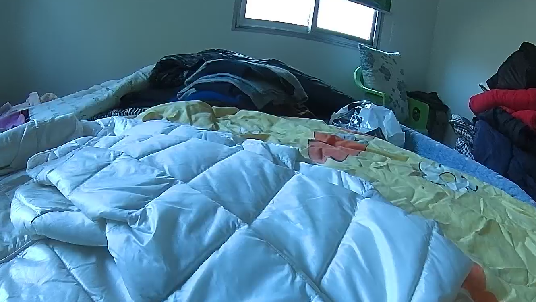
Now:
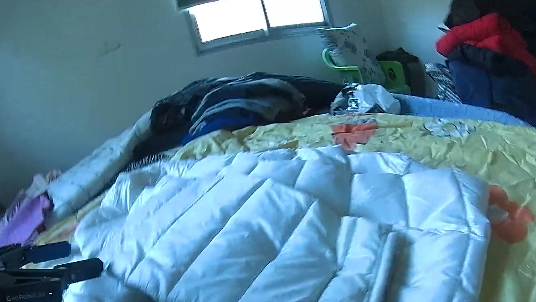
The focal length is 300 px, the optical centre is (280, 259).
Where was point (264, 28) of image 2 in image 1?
[309, 26]
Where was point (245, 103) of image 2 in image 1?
[239, 81]
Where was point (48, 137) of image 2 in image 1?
[63, 59]
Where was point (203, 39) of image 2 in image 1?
[246, 15]
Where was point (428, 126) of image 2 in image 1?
[423, 168]
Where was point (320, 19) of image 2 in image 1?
[367, 36]
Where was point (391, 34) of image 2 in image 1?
[431, 76]
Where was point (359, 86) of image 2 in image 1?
[368, 105]
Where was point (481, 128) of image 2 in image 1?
[484, 191]
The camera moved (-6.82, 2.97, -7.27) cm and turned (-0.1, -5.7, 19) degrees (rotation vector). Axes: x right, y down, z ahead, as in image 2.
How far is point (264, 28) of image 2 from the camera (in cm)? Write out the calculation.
Match in image 1: (309, 26)
Lens distortion: too large to triangulate
Depth: about 168.3 cm
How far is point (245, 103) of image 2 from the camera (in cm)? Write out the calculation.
Match in image 1: (239, 81)
Lens distortion: too large to triangulate
Depth: about 62.4 cm
